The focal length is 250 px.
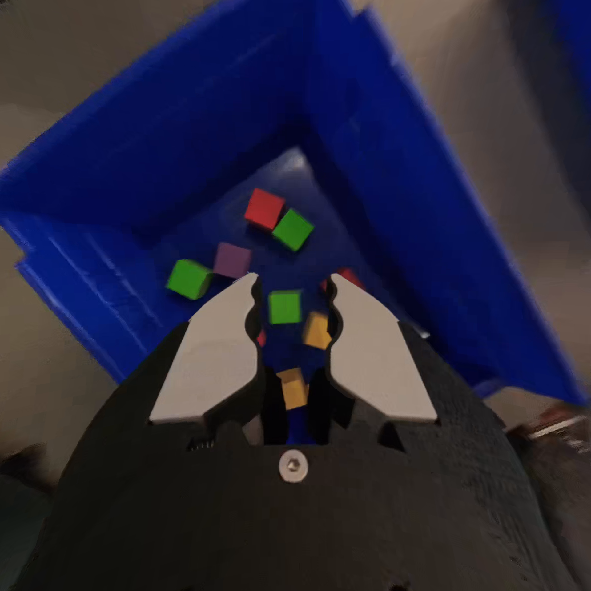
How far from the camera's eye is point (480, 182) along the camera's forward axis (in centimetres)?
22.6

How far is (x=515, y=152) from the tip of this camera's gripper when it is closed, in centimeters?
24.5

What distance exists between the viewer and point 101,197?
16.4 cm

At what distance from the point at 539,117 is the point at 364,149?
0.18 m

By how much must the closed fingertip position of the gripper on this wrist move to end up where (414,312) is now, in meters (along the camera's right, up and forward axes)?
(0.115, -0.026, 0.095)

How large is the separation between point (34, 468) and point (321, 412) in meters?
0.30

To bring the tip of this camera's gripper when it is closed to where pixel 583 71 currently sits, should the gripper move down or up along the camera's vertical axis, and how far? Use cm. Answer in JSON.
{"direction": "up", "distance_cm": 18.0}

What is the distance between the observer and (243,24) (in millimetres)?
121

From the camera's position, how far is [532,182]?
227mm

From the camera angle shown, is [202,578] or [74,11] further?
[74,11]

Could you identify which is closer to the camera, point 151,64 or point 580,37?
point 151,64

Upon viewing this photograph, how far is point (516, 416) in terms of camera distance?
26.0 centimetres

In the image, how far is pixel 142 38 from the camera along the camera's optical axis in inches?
7.89

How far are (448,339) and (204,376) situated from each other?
23.4 cm

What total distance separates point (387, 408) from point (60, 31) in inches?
13.58

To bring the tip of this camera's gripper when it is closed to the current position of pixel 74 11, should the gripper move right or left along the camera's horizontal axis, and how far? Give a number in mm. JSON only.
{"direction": "left", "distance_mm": 174}

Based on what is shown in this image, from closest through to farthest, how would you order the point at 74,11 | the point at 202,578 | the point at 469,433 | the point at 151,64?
the point at 202,578, the point at 469,433, the point at 151,64, the point at 74,11

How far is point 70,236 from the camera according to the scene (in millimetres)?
159

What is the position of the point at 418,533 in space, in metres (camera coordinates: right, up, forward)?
(0.020, -0.039, 0.041)

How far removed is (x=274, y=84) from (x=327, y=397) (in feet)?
0.85

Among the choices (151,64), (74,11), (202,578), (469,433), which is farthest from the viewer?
(74,11)

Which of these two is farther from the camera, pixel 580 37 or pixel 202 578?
pixel 580 37

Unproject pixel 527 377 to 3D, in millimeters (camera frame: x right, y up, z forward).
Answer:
(161, -57, 172)

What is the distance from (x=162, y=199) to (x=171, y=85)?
0.10 metres

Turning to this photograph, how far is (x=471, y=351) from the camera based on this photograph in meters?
0.21

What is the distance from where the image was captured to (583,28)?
0.20 m

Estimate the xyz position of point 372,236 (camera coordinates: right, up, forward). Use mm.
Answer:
(70, 54, 227)
